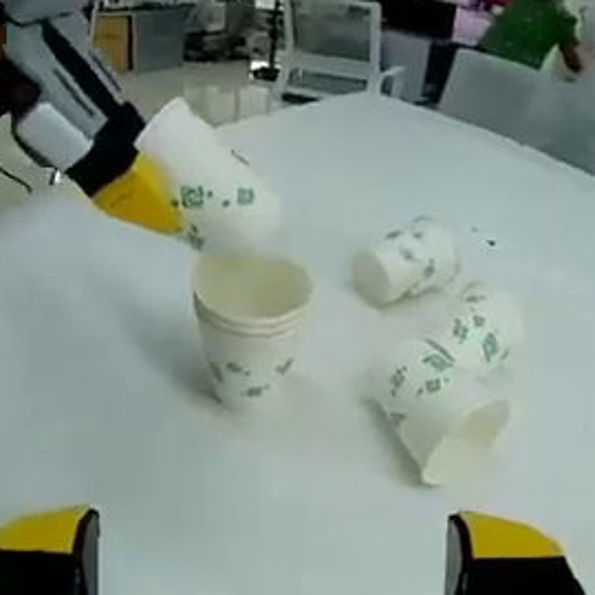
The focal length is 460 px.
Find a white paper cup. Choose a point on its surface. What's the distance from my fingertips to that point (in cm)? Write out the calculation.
Where the fingertips would meet: at (307, 480), depth ≈ 12.8 cm
White paper cup: at (230, 210), depth ≈ 23.6 cm
Ahead = object depth - fingertip depth = 23.6 - 12.8 = 10.8 cm
Right of the fingertips ≈ -3.1 cm
Down from the fingertips ≈ -9.7 cm
Straight-line distance = sqrt(ahead^2 + right^2 + down^2) = sqrt(10.8^2 + (-3.1)^2 + (-9.7)^2) = 14.8 cm
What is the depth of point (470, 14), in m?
2.366
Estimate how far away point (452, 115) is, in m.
1.054
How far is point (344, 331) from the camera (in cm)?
39.1
